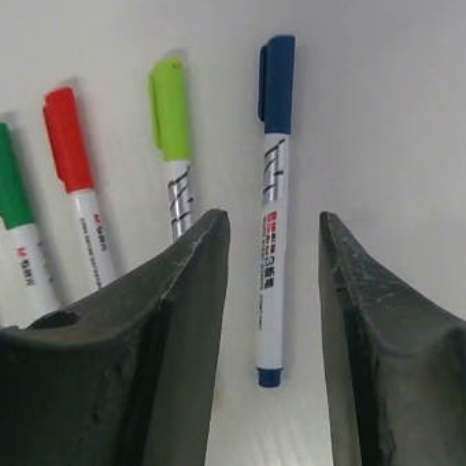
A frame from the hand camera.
Tell me how far the end effector's fingertips are from the lime green cap at (170, 125).
(A) 90 mm
(B) 148 mm
(A) 90 mm

What's the straight-line gap from fingertip to the blue cap at (277, 54)?
(A) 96 mm
(B) 25 mm
(C) 49 mm
(A) 96 mm

